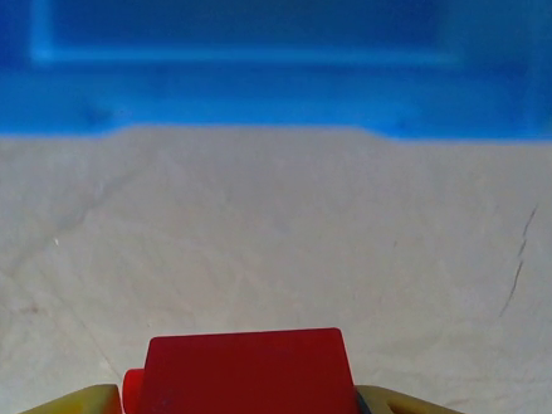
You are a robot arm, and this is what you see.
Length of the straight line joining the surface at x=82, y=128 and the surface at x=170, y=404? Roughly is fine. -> 7 cm.
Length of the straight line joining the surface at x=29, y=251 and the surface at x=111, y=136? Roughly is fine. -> 5 cm.
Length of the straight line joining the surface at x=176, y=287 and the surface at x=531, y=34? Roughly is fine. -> 14 cm.
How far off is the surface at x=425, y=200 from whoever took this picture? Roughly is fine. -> 18 cm.
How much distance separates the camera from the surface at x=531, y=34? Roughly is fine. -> 12 cm.
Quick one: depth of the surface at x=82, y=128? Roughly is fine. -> 11 cm.
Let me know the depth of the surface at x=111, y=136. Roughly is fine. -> 17 cm.
